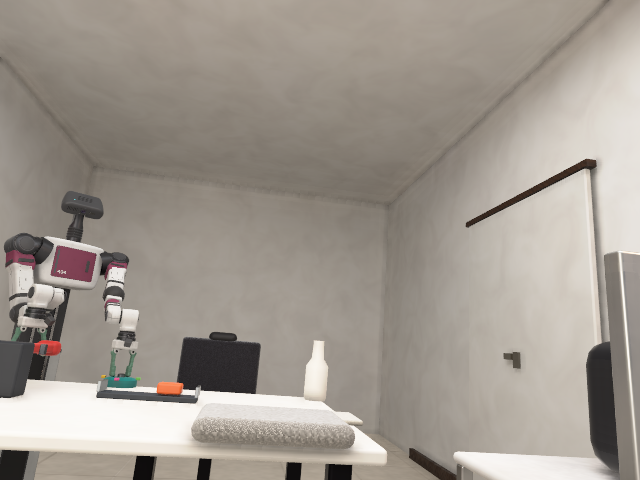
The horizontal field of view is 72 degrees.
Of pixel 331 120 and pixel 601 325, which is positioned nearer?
pixel 601 325

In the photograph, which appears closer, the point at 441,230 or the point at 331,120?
the point at 331,120

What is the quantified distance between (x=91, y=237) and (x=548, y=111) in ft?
16.547

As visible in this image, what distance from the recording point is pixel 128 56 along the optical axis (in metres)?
3.327

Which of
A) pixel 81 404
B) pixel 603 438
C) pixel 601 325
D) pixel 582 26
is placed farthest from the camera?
pixel 582 26

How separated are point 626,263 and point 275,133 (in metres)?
3.886

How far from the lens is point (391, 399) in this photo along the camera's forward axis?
5.184m

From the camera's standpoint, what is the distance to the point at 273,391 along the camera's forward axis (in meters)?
5.390

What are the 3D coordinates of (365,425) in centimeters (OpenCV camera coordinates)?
(56.2, 229.2, 548.4)

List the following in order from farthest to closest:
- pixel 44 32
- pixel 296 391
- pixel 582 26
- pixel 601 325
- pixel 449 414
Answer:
pixel 296 391
pixel 449 414
pixel 44 32
pixel 582 26
pixel 601 325

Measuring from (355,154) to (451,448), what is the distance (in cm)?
289.6

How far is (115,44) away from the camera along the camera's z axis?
10.500 feet

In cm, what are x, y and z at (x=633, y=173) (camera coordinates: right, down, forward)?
(153.7, -32.6, 217.6)

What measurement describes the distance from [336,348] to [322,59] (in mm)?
3630

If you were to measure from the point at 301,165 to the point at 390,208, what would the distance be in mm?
1621

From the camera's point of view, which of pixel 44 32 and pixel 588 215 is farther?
pixel 44 32

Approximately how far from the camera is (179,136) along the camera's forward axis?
459.0 cm

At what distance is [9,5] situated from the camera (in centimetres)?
289.4

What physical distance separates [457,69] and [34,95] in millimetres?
3657

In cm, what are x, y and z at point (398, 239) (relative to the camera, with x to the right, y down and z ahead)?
(99.2, -0.6, 560.9)

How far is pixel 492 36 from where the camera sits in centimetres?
281.9

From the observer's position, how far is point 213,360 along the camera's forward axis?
248.8 cm

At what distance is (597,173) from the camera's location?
2.409m
